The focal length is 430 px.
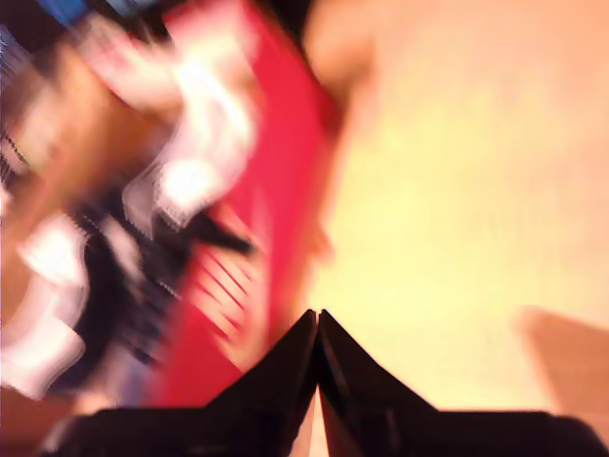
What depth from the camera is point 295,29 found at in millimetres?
500

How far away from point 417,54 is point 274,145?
0.157 metres

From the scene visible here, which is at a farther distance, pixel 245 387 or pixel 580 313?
pixel 580 313

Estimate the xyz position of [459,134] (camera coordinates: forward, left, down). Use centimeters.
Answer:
(29.5, -10.1, -6.4)

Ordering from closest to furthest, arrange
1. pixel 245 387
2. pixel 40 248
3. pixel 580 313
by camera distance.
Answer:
pixel 245 387
pixel 580 313
pixel 40 248

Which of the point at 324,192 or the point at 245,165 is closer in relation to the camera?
the point at 245,165

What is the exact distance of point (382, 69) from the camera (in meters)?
0.378

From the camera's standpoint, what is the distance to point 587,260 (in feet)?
0.698

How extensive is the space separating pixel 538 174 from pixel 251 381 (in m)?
0.223

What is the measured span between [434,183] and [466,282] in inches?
2.95

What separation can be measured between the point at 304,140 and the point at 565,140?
16.9 centimetres

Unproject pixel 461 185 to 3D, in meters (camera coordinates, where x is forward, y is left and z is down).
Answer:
(0.275, -0.096, -0.027)

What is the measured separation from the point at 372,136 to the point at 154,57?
0.195 metres

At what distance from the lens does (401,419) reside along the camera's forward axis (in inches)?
2.21

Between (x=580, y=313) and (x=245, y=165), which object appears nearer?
(x=580, y=313)

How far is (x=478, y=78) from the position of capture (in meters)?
0.309

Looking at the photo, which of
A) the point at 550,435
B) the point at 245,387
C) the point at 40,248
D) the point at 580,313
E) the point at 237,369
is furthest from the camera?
the point at 40,248

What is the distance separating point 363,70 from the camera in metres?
0.391

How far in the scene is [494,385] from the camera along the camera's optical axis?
0.691 ft

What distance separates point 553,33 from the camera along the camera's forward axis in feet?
0.950

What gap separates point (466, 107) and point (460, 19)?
0.315 feet

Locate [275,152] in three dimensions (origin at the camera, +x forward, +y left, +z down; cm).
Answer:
(29.5, 2.4, -5.2)

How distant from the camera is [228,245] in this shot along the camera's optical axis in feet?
0.872
